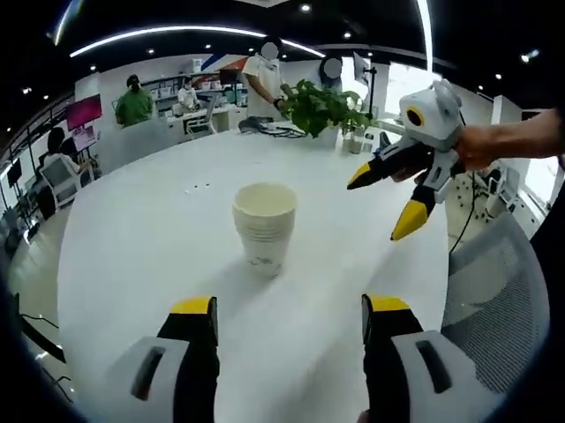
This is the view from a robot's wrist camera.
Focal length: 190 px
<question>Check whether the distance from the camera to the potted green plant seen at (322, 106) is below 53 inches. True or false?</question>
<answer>true</answer>
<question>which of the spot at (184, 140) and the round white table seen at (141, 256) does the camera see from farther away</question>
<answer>the spot at (184, 140)</answer>
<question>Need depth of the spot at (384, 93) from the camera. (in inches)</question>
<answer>155.0 inches</answer>
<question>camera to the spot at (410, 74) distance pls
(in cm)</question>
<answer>313.3 centimeters</answer>
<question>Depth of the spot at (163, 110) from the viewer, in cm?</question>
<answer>338.3 centimeters</answer>
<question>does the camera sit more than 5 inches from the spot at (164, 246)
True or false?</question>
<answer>true</answer>
